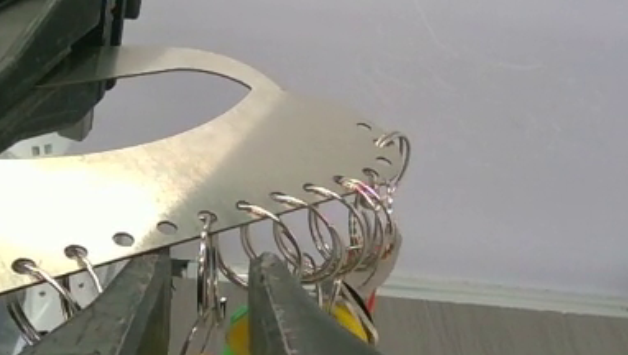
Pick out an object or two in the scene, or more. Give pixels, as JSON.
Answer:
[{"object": "split rings", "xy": [323, 225]}]

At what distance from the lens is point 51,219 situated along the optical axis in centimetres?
13.0

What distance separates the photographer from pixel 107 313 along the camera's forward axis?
10.1 cm

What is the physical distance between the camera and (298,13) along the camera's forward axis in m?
0.805

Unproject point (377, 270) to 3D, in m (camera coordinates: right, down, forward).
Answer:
(0.015, 0.023, 0.178)

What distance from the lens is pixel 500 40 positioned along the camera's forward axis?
32.94 inches

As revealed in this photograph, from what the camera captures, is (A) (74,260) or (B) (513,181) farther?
(B) (513,181)

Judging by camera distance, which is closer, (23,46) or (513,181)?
(23,46)

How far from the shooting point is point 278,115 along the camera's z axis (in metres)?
0.187

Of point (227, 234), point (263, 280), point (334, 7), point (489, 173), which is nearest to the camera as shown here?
point (263, 280)

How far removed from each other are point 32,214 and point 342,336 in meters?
0.067

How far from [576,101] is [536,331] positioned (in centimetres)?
28.8

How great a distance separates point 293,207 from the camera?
153 millimetres

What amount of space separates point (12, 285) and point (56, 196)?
2.7cm

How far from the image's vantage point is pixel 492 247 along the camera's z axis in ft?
3.326

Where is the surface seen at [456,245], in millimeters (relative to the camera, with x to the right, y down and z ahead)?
(191, 94, 1012)

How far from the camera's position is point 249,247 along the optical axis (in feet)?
0.471
